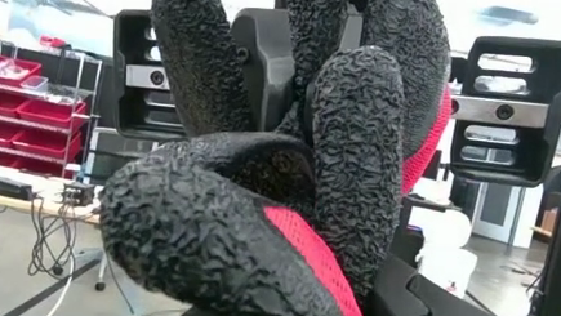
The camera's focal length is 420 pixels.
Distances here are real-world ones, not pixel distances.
The spot at 377,222 from the spot at 462,74, distance? Answer in a sentence.
=> I get 0.122 m.
Work out how far the spot at 199,112 is from the camera's viewpoint. Tell me briefly.
=> 0.127 m or so.
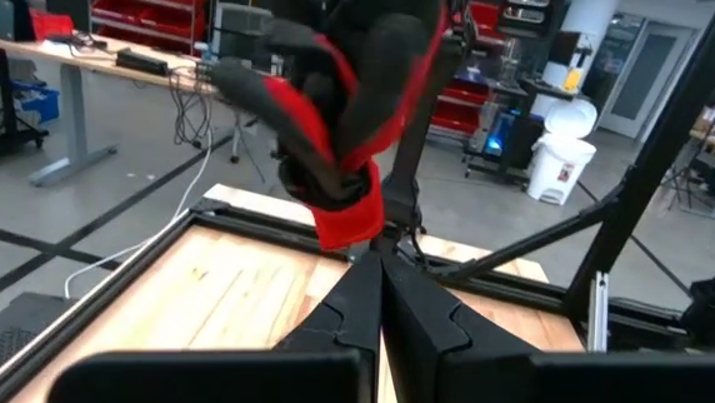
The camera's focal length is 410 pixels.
The spot at 360,290 from the spot at 573,127, distance? Answer in a sentence.
=> I get 4.246 m.
Work out how far the spot at 573,127 is from the camera's viewpoint. Tell me briefly.
=> 3.771 m or so.
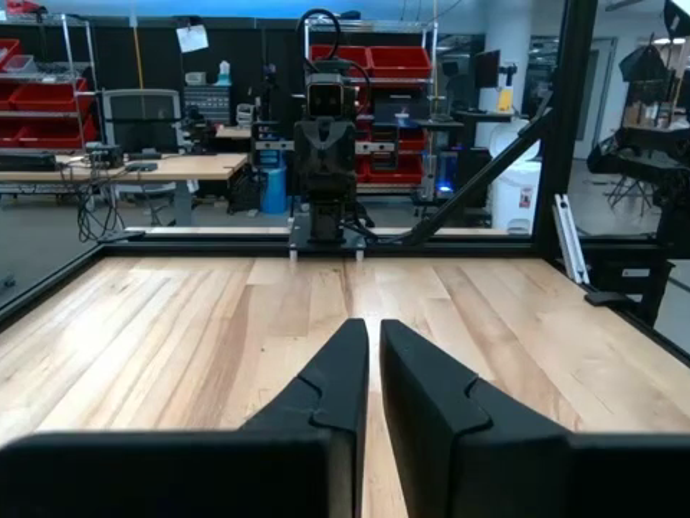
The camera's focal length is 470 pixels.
The spot at 400,361 from the spot at 217,357, distance? Answer in a sentence.
=> I get 0.413 m.
Work out how far the spot at 118,150 is from the camera's viewpoint. Tell me briefly.
=> 2.192 m or so.
